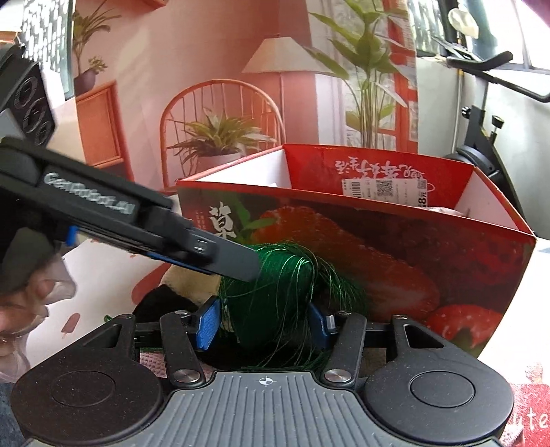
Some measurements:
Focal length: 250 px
> I'm wondering how far the surface at <404, 334> is from the surface at <297, 147>. Reply in plain English.
Looks like 14.4 in.
> The surface at <297, 147> further away than the surface at <404, 334>? Return a boolean.
true
> how far apart the surface at <198, 210> and the surface at <268, 155>
Reply in plain English.
They're about 6.9 in apart.
> Find the distance between the surface at <82, 203> and the camera. Reply in plain English.
2.8 in, roughly.
